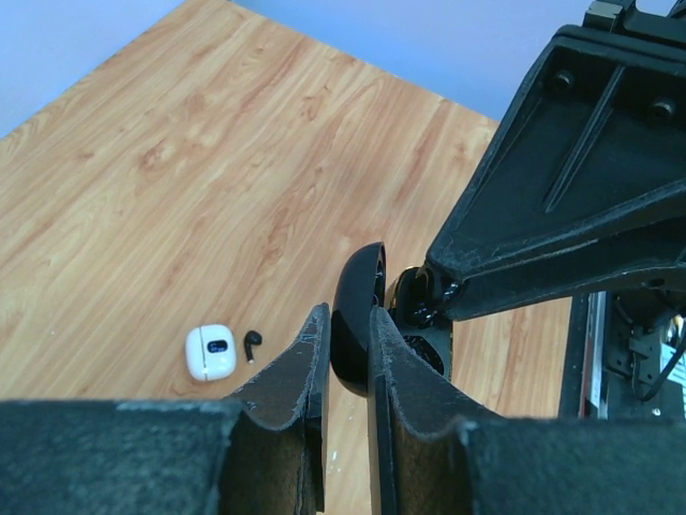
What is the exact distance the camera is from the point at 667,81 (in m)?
0.126

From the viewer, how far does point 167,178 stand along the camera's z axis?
1.842 feet

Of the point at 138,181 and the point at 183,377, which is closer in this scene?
the point at 183,377

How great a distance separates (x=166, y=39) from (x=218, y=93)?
13.6 cm

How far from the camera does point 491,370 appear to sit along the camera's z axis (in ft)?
1.677

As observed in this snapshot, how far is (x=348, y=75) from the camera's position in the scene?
2.429 feet

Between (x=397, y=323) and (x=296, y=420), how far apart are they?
9.0 centimetres

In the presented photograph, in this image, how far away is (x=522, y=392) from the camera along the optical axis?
0.505 m

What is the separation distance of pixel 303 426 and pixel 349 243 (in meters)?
0.503

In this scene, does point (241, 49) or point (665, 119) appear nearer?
point (665, 119)

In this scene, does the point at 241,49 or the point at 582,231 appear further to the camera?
the point at 241,49

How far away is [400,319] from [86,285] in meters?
0.422

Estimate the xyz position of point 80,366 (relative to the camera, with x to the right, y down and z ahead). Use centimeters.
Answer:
(-24.1, 10.0, 42.9)

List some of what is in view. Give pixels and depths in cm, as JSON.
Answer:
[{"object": "closed white charging case", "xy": [211, 352], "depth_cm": 43.7}, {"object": "glossy black earbud", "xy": [418, 295], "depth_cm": 15.7}, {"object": "open black charging case", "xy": [359, 311], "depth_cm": 14.1}]

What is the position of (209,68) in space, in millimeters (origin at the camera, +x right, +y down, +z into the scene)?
(-195, -276, 683)

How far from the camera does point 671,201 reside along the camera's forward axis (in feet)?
0.391

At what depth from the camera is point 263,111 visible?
658mm

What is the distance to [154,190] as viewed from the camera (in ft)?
1.800
